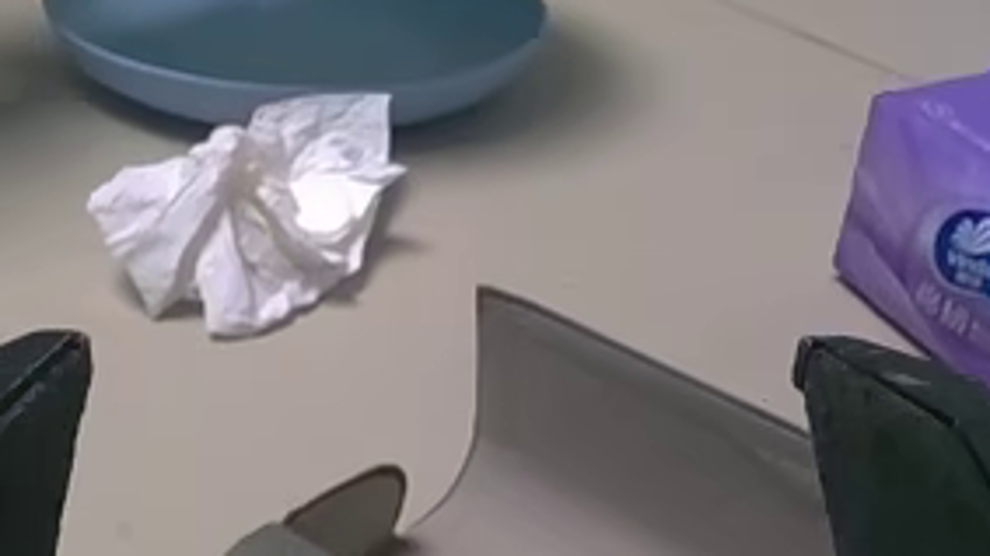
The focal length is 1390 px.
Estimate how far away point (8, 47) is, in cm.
53.7
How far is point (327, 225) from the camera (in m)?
0.382
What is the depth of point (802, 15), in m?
0.626
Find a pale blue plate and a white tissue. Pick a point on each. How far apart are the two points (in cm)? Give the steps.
Pale blue plate: at (194, 43), depth ≈ 53.6 cm
White tissue: at (257, 225), depth ≈ 37.4 cm
Difference in the image plane ≈ 7.9 cm
Depth difference = 53.6 − 37.4 = 16.2 cm
Distance = √(difference in the image plane² + depth difference²) = √(7.9² + 16.2²) = 18.0 cm
